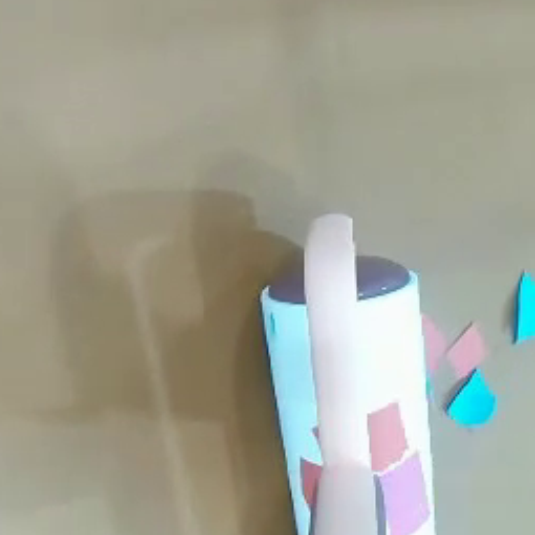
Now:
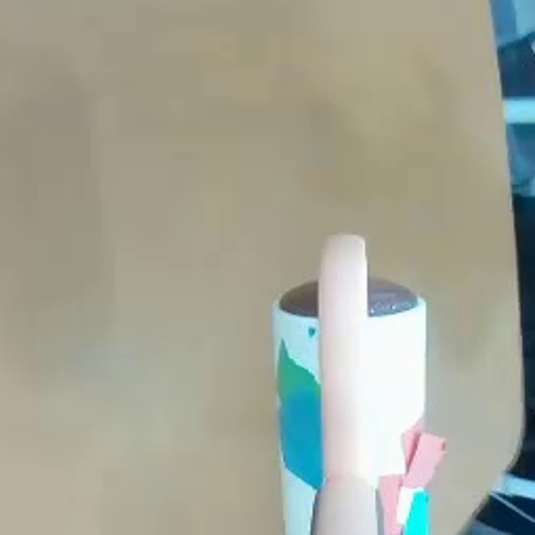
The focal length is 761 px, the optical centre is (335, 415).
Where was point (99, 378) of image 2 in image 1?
out of view
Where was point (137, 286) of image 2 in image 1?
out of view
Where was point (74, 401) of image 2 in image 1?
out of view
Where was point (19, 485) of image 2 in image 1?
out of view
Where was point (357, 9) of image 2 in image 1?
out of view
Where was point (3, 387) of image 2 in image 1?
out of view
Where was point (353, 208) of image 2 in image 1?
out of view
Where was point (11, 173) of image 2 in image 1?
out of view
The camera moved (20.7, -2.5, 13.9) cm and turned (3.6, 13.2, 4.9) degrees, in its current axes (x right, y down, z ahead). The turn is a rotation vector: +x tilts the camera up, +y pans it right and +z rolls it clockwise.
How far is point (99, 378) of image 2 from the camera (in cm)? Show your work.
Match in image 1: out of view, so can't triangulate
Depth ≈ 33.9 cm
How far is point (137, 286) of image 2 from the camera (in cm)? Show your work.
Match in image 1: out of view, so can't triangulate
Depth ≈ 35.1 cm
